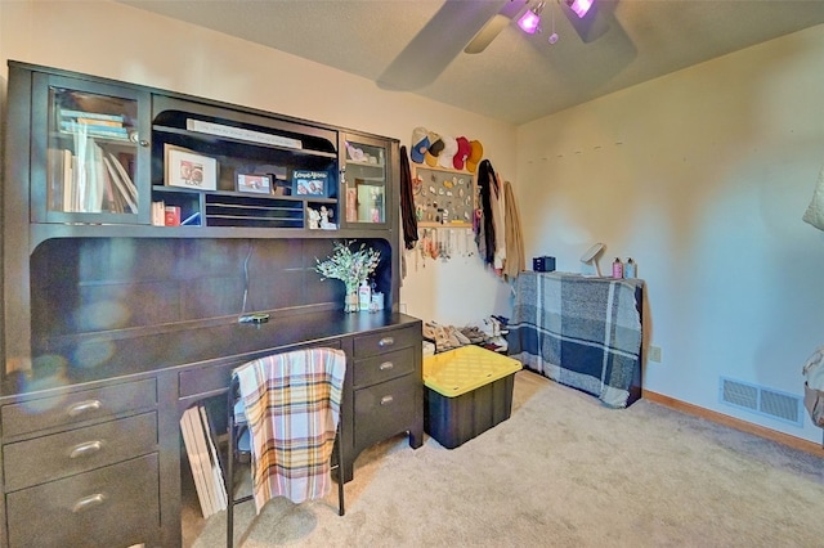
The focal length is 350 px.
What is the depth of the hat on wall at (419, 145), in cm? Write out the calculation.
Edge pixels: (423, 127), (417, 163)
Actual size ≈ 29.9 cm
Apparent size = sqrt((423 - 417)^2 + (163 - 127)^2) = 36 px
Depth = focal length * actual size / apparent size = 350 * 29.9 / 36 = 290.7 cm
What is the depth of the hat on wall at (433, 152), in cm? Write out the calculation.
Edge pixels: (436, 133), (432, 167)
Actual size ≈ 29.0 cm
Apparent size = sqrt((436 - 432)^2 + (167 - 133)^2) = 34 px
Depth = focal length * actual size / apparent size = 350 * 29.0 / 34 = 298.5 cm
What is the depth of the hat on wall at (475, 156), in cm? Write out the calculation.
Edge pixels: (477, 140), (472, 173)
Actual size ≈ 31.0 cm
Apparent size = sqrt((477 - 472)^2 + (173 - 140)^2) = 33 px
Depth = focal length * actual size / apparent size = 350 * 31.0 / 33 = 328.8 cm
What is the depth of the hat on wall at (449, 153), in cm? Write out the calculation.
Edge pixels: (450, 136), (445, 168)
Actual size ≈ 28.3 cm
Apparent size = sqrt((450 - 445)^2 + (168 - 136)^2) = 32 px
Depth = focal length * actual size / apparent size = 350 * 28.3 / 32 = 309.5 cm
